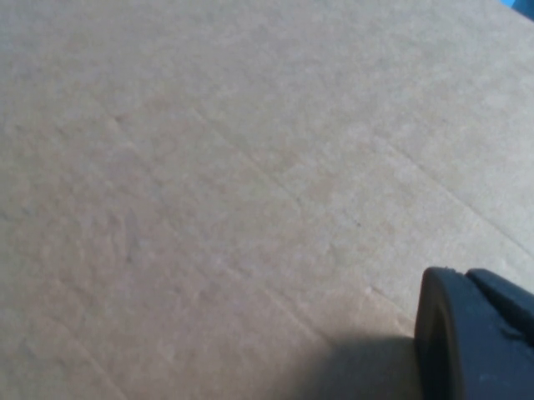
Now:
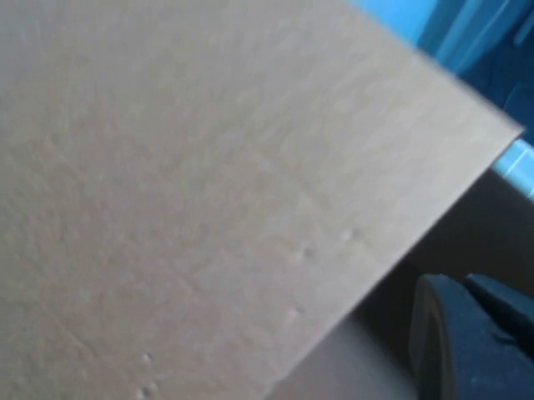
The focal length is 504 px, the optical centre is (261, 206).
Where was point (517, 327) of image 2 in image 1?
on the gripper
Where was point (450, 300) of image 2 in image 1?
on the gripper
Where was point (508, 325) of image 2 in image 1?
on the gripper
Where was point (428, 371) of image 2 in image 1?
on the gripper
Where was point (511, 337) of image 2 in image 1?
on the gripper
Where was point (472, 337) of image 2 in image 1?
on the gripper
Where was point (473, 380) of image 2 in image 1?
on the gripper
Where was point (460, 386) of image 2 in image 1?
on the gripper
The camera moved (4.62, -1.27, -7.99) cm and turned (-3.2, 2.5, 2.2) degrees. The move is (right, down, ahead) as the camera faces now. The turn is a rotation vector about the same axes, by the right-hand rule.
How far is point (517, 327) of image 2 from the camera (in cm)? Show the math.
Match in image 1: it moves with the camera, so can't triangulate
Estimated depth ~ 8.9 cm
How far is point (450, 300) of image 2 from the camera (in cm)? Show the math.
Match in image 1: it moves with the camera, so can't triangulate
Estimated depth ~ 9.9 cm
